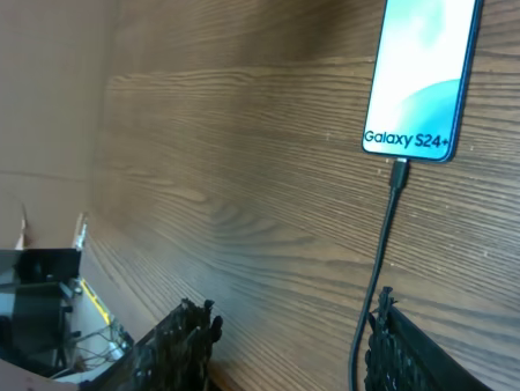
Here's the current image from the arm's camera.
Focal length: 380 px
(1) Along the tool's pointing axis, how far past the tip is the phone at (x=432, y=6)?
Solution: I'd say 23.4 centimetres.
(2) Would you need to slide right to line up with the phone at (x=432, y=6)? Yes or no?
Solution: Yes.
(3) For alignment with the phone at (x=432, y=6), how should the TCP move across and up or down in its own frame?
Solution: Move the gripper 10.0 centimetres right and 7.7 centimetres up.
